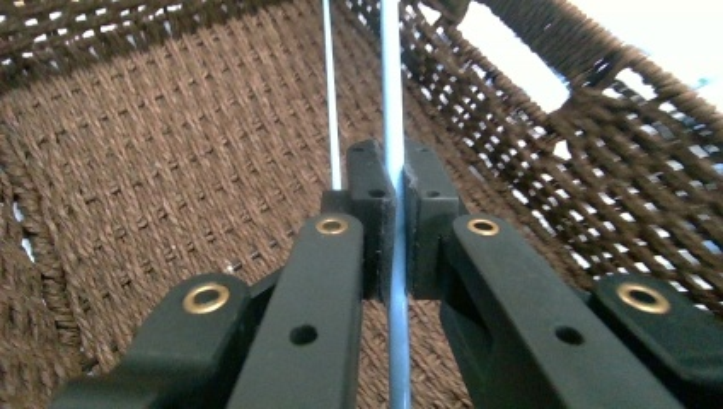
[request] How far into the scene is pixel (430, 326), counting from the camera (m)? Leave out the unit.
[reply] 0.201
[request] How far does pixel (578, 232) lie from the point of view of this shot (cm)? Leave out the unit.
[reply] 21.8
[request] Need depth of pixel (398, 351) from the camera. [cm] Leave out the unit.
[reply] 9.4
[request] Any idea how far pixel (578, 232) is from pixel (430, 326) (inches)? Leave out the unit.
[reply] 4.2
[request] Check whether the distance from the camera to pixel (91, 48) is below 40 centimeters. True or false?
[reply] True
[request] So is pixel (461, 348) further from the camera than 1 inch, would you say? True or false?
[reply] True
